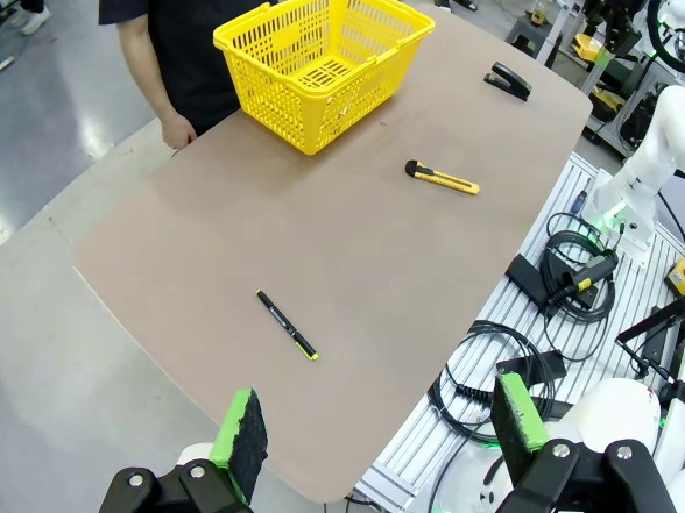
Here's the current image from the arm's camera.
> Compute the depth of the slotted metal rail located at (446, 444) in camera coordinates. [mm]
I'd say 679 millimetres.
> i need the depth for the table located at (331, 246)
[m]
0.680 metres, roughly.
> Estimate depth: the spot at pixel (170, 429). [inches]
Its depth is about 51.3 inches.
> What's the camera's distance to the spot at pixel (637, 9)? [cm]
Looks like 43.3 centimetres.
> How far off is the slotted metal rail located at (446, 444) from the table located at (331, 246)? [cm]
Just about 40.4 centimetres.
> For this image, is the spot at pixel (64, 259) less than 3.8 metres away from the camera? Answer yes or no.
Yes.
